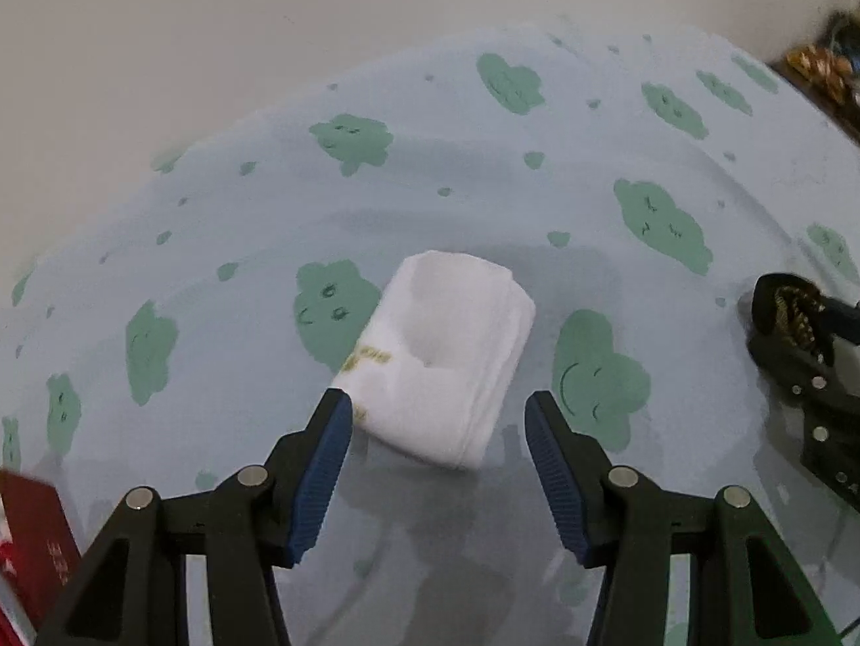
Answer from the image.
the white towel width	5.6 centimeters.
the white towel observed depth	13.7 centimeters.
